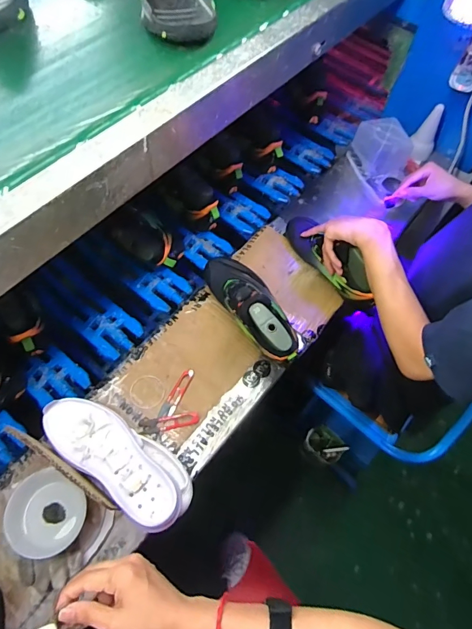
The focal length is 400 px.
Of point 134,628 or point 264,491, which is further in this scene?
point 264,491

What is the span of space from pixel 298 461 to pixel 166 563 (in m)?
0.583

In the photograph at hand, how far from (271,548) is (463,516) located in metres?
0.648

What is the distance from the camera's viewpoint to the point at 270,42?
1.913 feet

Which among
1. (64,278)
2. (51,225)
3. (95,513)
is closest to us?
(51,225)

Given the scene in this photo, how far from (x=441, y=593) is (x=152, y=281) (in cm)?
124.5

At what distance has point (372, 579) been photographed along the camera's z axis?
4.043ft

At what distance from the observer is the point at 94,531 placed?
0.604 metres

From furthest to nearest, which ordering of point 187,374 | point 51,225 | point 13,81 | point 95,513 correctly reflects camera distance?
point 187,374 → point 95,513 → point 13,81 → point 51,225

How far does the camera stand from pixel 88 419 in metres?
0.622

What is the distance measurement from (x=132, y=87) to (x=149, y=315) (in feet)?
1.991

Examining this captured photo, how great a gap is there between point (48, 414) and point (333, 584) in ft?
3.591

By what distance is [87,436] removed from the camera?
623 mm

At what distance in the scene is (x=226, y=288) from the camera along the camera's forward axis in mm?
754

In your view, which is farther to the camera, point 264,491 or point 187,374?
point 264,491

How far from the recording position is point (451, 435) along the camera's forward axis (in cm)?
84.1

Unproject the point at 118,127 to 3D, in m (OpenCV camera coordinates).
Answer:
(-0.145, -0.229, 0.486)

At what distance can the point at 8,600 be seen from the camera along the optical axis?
570mm

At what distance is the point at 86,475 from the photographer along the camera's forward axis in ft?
2.011

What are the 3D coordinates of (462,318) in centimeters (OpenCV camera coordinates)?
(32.0, 0.5, 56.2)

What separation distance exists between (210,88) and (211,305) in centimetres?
39.7

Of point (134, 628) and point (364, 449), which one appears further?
point (364, 449)

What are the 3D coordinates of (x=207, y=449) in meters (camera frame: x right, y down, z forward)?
(-0.049, 0.231, 0.679)
